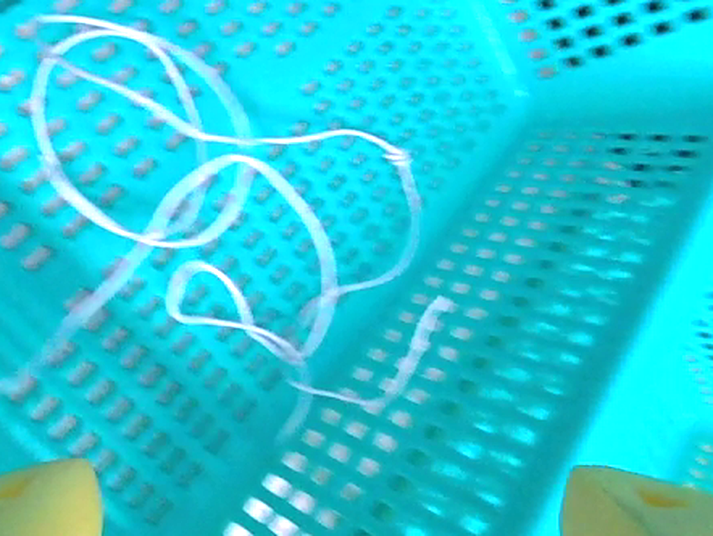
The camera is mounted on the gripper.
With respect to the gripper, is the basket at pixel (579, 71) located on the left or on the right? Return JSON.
{"estimate": "right"}
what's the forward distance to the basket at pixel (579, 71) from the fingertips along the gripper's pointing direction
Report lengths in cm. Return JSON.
{"estimate_cm": 25.1}
